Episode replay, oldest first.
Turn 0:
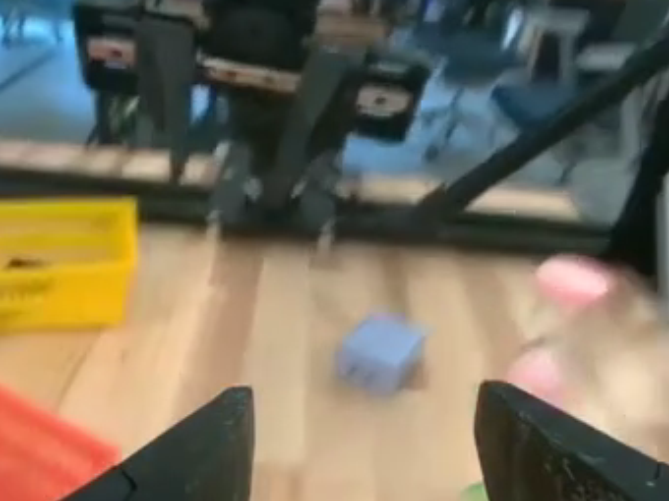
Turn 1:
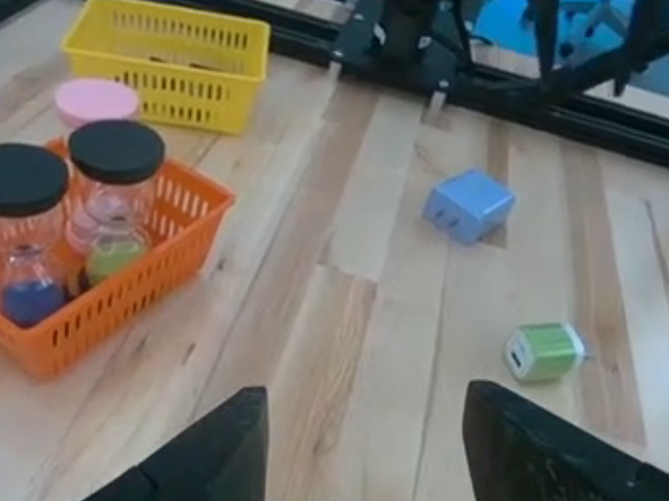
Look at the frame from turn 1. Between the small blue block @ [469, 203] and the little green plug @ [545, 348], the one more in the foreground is the little green plug.
